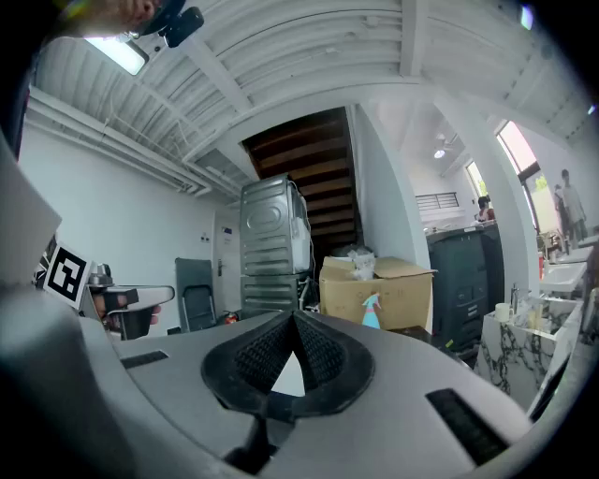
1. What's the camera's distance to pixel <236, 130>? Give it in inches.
roughly 47.9 inches
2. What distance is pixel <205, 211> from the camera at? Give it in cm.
roughly 225.7 centimeters
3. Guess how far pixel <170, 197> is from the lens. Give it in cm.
roughly 165.2 centimeters
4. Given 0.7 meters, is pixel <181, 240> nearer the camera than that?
no
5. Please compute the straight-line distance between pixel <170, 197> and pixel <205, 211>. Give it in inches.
roughly 26.2 inches
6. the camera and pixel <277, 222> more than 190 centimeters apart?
no
